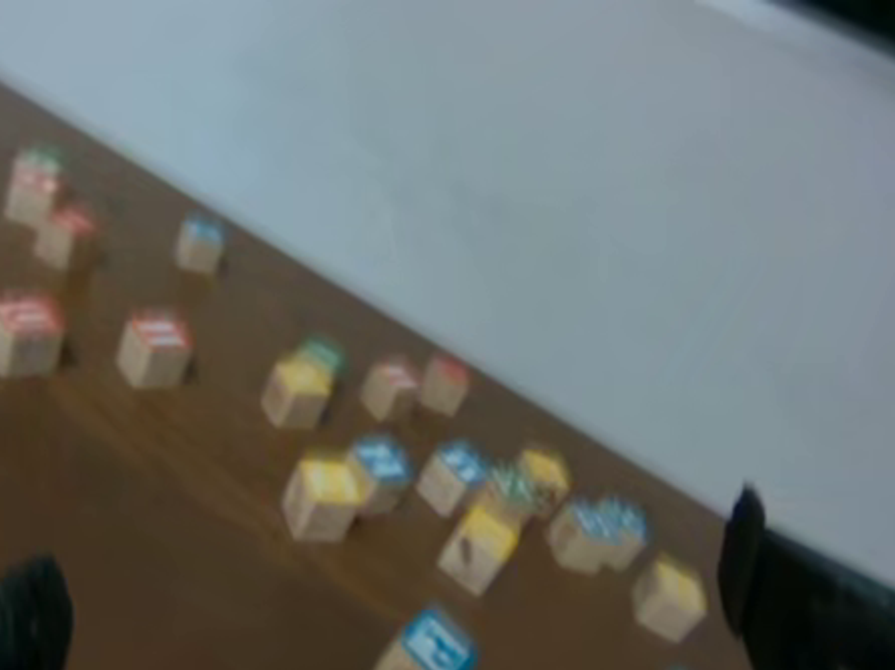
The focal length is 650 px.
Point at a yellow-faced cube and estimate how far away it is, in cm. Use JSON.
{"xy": [324, 498], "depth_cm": 34.1}
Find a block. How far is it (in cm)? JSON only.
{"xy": [667, 594], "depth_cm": 40.8}
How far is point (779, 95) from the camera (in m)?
0.496
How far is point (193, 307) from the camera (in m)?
0.501
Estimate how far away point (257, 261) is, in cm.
62.3
